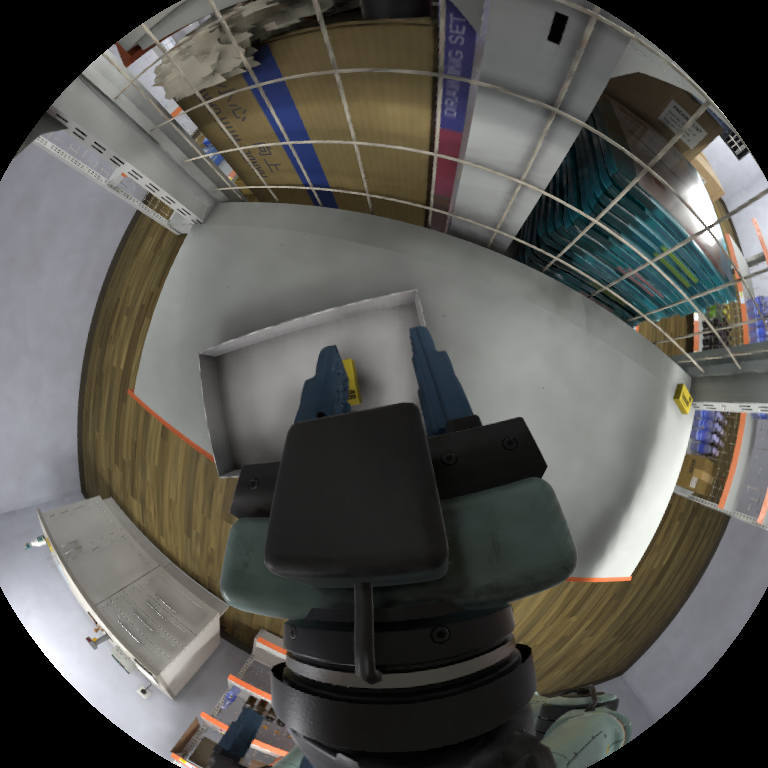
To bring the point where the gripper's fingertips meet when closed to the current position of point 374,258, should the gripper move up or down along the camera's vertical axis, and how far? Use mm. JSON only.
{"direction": "up", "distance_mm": 92}

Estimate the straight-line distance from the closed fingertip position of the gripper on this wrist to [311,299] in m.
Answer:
0.100

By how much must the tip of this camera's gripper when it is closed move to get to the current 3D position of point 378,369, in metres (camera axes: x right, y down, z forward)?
(0.000, 0.006, 0.048)

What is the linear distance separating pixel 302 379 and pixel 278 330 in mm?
46

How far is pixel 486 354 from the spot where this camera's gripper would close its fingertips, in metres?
0.096

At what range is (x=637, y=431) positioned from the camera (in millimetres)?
179

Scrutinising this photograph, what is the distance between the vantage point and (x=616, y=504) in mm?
179

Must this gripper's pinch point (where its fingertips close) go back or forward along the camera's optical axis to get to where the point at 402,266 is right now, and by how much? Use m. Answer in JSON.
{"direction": "forward", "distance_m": 0.050}

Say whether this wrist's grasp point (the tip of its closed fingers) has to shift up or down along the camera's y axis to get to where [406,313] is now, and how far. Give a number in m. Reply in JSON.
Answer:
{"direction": "up", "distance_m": 0.039}

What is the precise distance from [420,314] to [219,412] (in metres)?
0.201

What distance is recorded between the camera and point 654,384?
0.178 meters

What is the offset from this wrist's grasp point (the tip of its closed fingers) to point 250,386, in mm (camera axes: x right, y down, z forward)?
(-117, 20, 59)

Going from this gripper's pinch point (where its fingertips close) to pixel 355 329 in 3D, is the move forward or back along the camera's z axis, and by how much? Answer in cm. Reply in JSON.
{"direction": "forward", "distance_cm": 5.1}

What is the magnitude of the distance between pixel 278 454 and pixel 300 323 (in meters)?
0.114

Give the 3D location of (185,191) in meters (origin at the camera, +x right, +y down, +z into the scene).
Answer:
(-0.229, -0.222, 0.180)

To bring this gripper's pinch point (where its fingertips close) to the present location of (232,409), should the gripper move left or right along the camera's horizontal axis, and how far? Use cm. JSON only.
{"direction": "left", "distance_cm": 13.9}

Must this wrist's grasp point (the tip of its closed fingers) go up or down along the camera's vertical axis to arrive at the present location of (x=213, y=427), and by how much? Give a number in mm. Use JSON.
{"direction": "down", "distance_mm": 57}

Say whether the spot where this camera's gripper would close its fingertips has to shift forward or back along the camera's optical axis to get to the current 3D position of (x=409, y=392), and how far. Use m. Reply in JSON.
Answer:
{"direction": "forward", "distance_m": 0.046}

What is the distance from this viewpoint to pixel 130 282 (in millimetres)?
1376

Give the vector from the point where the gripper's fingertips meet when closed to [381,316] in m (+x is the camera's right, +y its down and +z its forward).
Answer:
(0.002, -0.037, 0.049)
